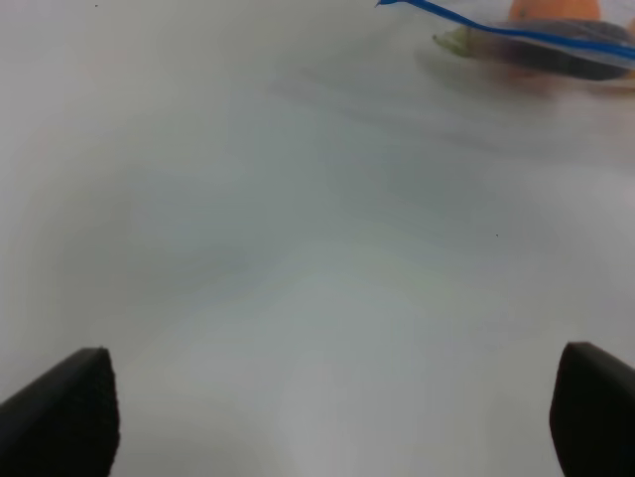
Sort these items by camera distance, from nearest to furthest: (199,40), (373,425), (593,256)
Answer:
(373,425) → (593,256) → (199,40)

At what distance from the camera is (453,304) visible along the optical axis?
0.449m

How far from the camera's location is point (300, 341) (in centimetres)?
42.4

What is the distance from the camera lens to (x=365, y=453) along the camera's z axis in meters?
0.381

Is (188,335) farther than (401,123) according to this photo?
No

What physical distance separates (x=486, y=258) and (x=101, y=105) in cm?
35.4

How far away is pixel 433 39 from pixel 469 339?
0.339 m

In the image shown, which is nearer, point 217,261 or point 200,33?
point 217,261

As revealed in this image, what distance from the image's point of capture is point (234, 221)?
47.7cm

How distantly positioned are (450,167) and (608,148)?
152 mm

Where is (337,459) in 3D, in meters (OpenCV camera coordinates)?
(0.009, 0.135, 0.377)

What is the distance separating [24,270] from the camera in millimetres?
443

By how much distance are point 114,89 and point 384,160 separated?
25.0 centimetres

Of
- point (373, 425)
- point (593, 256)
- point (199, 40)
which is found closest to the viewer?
point (373, 425)

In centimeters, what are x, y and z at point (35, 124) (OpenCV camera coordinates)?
(-24.5, -10.0, 51.7)

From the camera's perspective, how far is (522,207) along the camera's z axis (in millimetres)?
507

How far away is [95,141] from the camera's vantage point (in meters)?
0.511

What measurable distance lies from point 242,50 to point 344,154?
16.0 centimetres

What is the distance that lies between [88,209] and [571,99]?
0.456 meters

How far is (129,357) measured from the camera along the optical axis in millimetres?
410

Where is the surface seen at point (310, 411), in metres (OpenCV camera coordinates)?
(-0.008, 0.111, 0.395)

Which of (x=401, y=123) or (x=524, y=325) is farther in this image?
(x=401, y=123)

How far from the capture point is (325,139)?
0.531m
